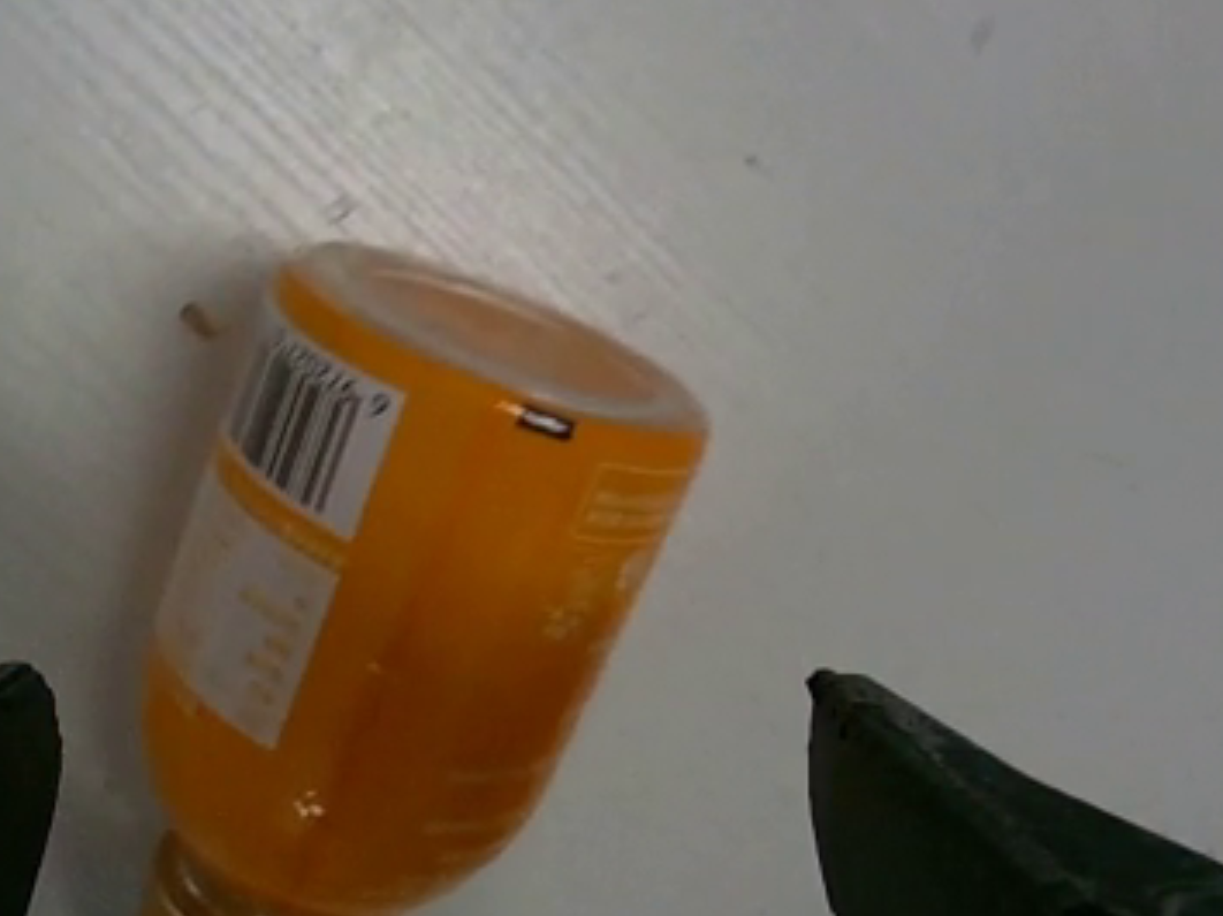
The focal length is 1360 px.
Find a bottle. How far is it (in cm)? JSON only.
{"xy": [443, 485], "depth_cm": 16.0}
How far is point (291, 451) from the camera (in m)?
0.165
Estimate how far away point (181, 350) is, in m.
0.217
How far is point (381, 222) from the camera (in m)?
0.221
